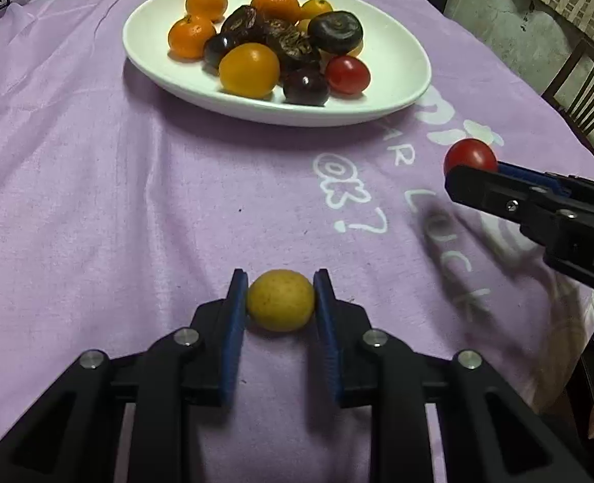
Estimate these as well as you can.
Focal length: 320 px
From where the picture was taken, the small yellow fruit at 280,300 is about 4 inches away.
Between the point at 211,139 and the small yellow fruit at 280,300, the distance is 4 inches.
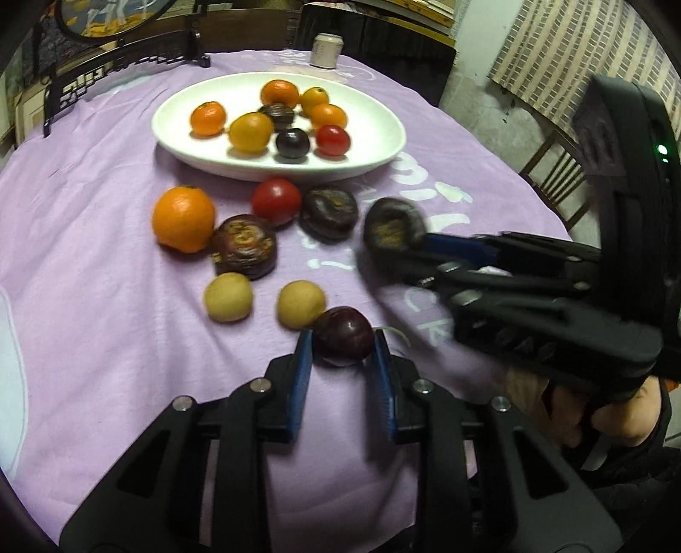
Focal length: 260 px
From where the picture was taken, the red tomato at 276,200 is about 6 inches away.
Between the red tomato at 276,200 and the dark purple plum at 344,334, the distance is 4 inches.
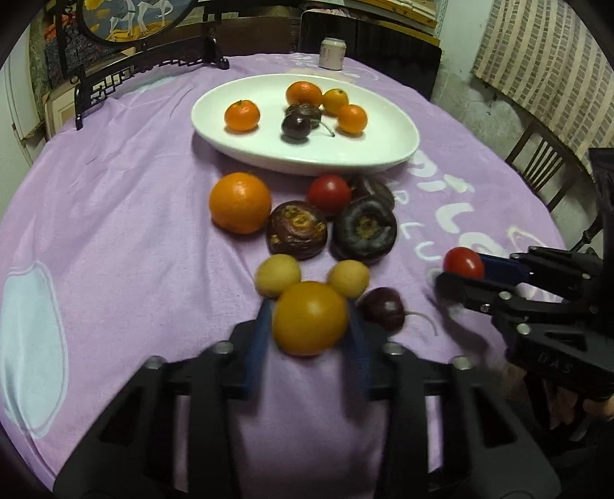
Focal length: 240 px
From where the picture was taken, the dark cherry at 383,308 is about 4 inches away.
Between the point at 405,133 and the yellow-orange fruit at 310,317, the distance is 9 inches.
